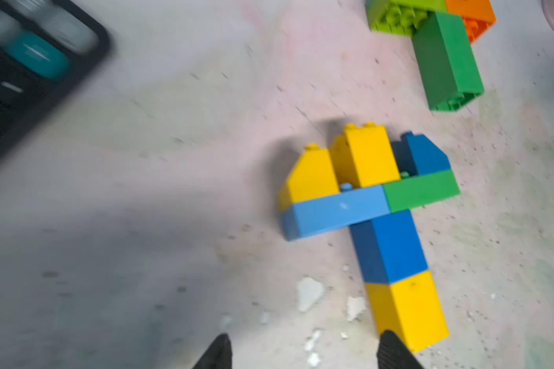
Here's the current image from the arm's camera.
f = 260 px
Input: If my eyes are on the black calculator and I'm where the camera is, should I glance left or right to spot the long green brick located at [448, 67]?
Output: Right.
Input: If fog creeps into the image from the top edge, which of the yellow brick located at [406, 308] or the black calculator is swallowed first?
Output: The black calculator.
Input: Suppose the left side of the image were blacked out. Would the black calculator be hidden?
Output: Yes.
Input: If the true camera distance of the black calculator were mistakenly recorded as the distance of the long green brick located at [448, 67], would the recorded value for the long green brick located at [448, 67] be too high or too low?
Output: Too low.
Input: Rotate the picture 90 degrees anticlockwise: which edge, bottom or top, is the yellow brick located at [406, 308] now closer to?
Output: Top.
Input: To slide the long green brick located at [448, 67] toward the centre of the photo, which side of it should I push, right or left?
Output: Right.
